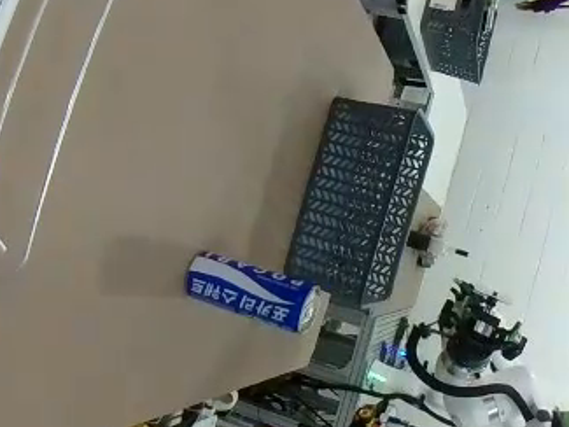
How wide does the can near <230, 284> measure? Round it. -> It's about 5 cm across.
